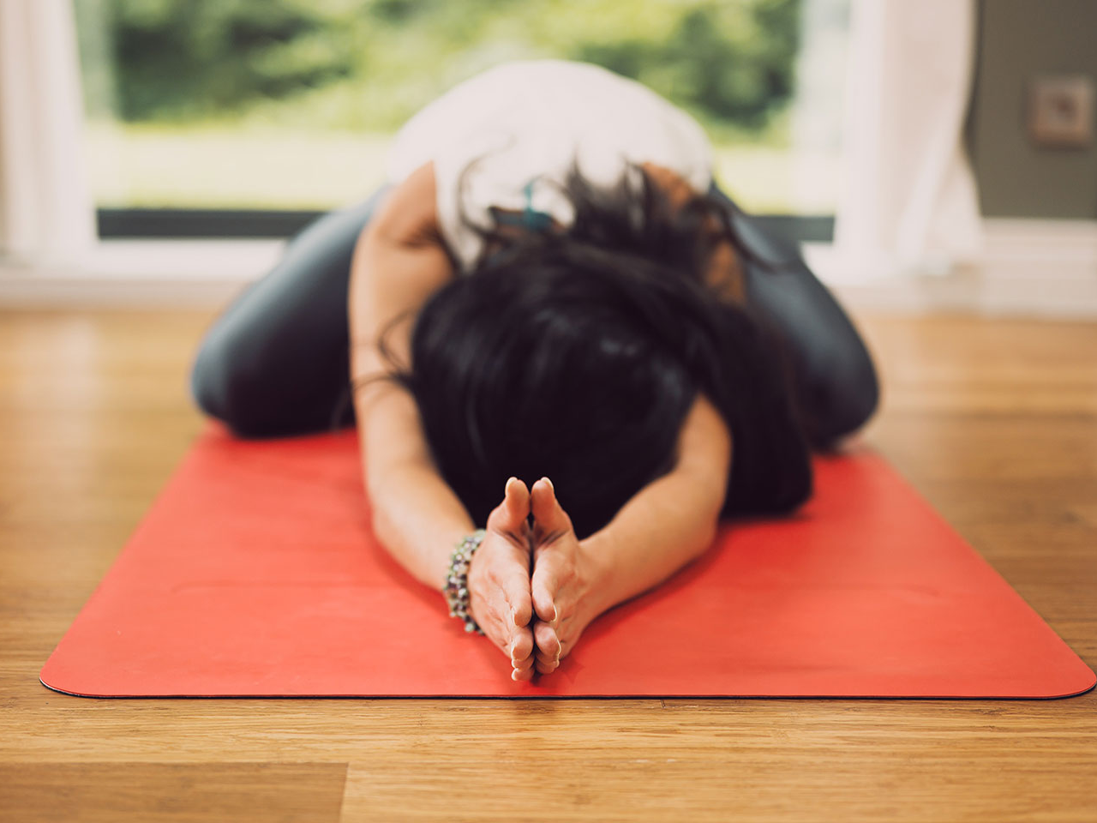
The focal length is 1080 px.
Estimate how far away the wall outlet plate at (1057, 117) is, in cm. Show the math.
Endpoints: (1061, 74), (1061, 150)
True size ≈ 20.5 cm
Size in the image = 150 − 74 = 76 px
Depth = focal length × true size / size in the image = 1080 × 20.5 / 76 = 291.3 cm
